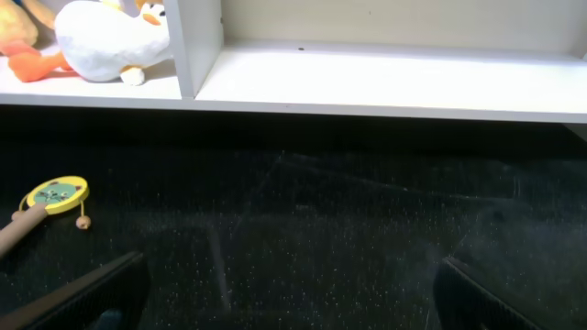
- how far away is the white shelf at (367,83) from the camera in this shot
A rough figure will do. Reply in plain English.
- Its depth is about 13 in.
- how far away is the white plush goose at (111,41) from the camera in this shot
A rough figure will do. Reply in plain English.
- Its depth is about 11 in.
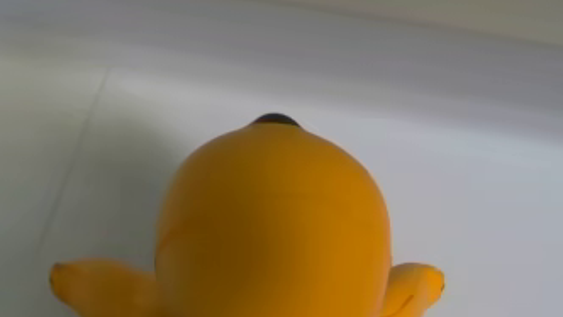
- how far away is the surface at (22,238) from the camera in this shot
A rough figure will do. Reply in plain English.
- Its depth is about 8 in.
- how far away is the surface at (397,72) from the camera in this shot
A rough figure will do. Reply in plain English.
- Its depth is about 10 in.
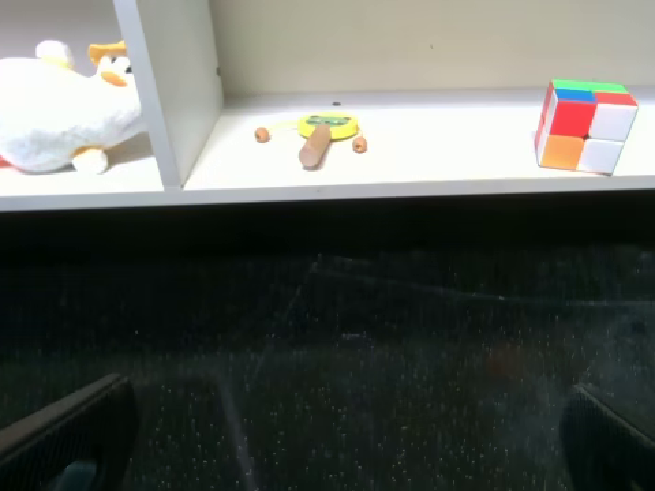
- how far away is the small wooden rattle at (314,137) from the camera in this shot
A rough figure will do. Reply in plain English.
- Its depth is about 14 in.
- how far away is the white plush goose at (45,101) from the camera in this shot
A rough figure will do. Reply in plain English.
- Its depth is about 12 in.
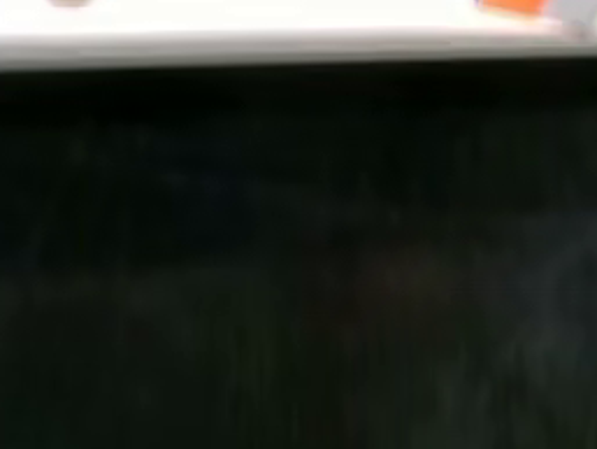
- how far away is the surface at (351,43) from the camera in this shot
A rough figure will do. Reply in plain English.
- Its depth is about 11 in.
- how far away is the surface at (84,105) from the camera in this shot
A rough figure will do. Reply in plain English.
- Its depth is about 14 in.
